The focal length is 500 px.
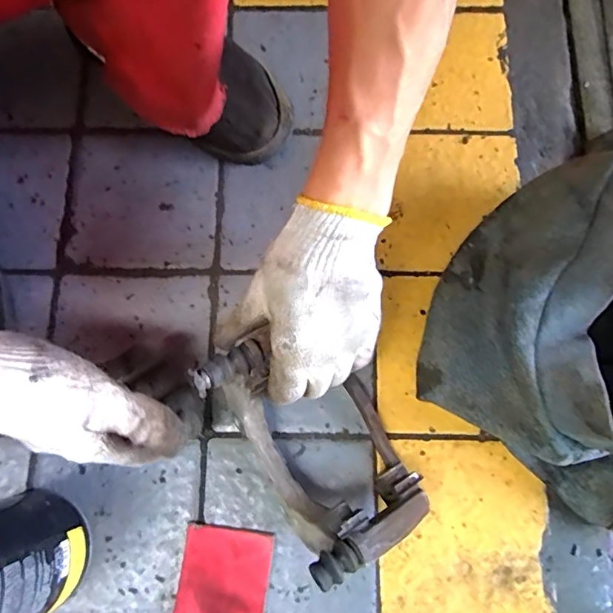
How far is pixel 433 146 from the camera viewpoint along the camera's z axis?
0.52 metres

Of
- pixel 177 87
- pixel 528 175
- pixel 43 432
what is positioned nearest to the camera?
pixel 43 432

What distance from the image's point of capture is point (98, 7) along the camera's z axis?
0.36 meters

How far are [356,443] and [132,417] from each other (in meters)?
0.21

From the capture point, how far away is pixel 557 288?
1.304 ft

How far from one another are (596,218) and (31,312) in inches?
19.48

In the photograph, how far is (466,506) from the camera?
17.29 inches

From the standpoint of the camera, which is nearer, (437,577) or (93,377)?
(93,377)

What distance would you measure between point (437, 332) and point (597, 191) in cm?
16.0

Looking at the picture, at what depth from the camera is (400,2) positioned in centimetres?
29.1

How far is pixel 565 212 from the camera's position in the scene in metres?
0.40

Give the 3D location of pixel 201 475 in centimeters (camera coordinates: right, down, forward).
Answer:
(-9.3, 15.0, 44.8)

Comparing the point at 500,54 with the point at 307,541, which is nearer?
the point at 307,541

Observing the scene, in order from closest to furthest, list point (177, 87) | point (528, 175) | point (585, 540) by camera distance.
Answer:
point (177, 87) → point (585, 540) → point (528, 175)

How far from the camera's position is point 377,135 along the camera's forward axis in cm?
32.9

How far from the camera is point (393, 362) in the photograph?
47.0 centimetres

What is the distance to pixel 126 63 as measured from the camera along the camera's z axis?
0.40 metres

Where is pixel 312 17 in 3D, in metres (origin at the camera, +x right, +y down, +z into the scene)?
(0.007, -0.325, 0.566)

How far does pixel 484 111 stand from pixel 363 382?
1.029 ft

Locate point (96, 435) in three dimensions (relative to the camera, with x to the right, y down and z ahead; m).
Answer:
(-0.140, 0.086, 0.335)

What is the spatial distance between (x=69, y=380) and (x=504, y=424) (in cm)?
32.7

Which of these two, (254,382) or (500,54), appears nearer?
(254,382)

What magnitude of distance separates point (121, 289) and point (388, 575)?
13.99 inches
